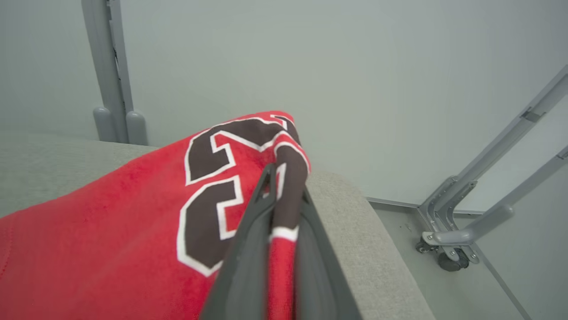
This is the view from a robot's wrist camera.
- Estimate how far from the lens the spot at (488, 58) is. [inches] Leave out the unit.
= 19.0
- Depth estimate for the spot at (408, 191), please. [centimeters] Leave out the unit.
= 76.5
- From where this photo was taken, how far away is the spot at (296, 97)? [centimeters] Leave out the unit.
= 50.9
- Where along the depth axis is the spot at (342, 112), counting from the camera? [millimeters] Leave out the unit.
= 544
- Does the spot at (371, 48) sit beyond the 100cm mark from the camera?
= no
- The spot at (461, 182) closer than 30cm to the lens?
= no
